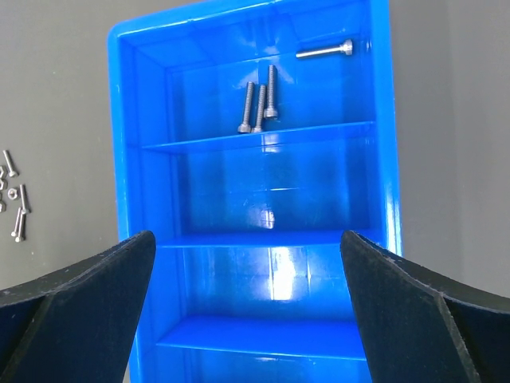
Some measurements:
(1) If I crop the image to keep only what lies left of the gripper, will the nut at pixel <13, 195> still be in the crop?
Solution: Yes.
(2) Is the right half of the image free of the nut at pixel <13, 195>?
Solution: Yes.
